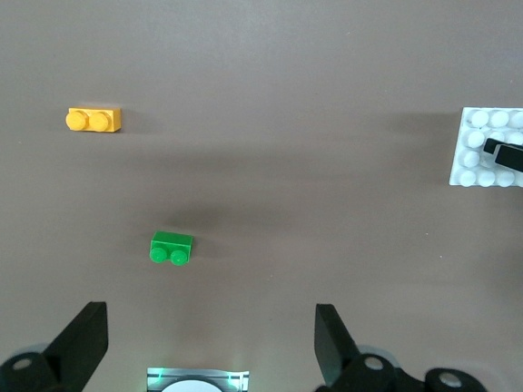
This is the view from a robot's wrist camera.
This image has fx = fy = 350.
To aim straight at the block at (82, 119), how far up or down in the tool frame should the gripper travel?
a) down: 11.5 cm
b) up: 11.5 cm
b
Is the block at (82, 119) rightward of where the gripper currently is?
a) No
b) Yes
a
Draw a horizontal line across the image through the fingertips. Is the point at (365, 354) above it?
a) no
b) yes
a
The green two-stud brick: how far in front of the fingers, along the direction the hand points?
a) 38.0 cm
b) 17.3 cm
a
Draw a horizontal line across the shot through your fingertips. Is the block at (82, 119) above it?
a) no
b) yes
b
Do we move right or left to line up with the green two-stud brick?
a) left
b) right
a
